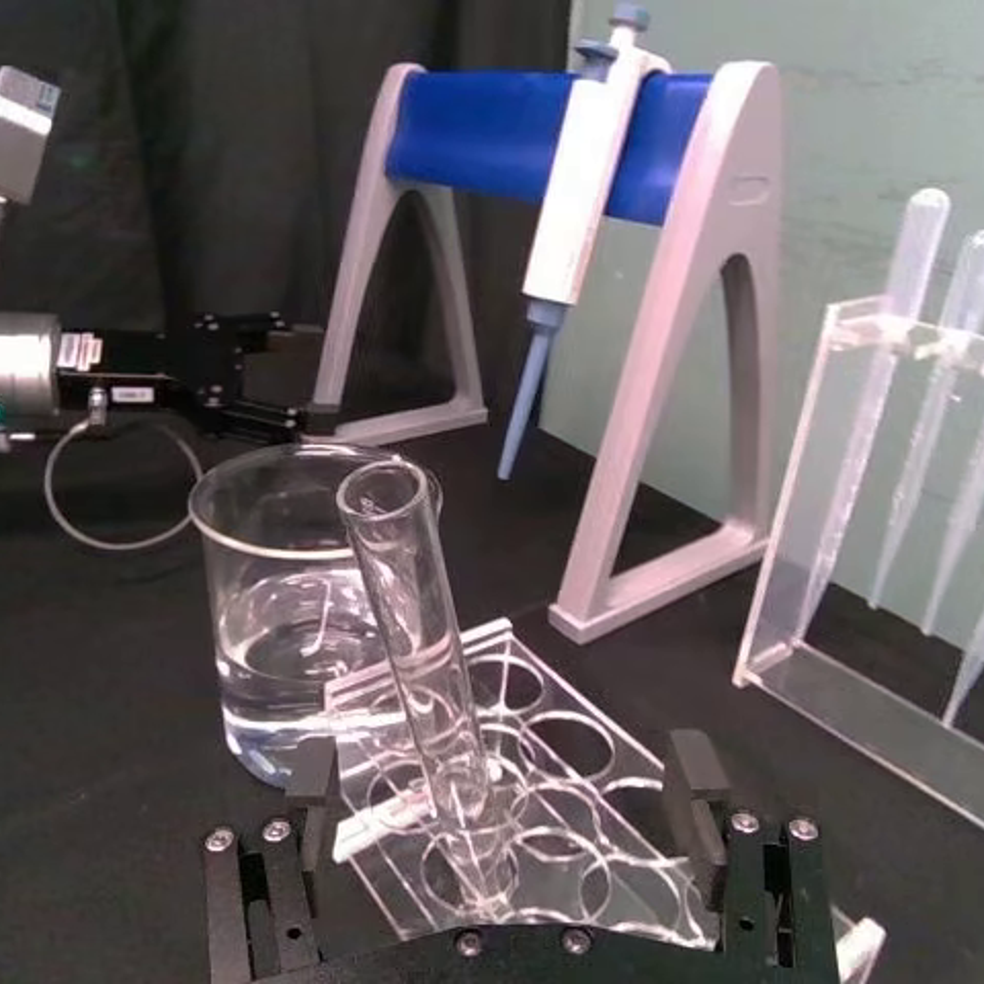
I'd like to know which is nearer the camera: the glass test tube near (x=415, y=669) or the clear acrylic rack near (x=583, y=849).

The glass test tube.

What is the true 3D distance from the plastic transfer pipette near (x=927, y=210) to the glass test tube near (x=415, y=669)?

0.257 m.

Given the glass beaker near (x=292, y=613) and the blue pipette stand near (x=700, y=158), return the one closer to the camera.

The glass beaker.

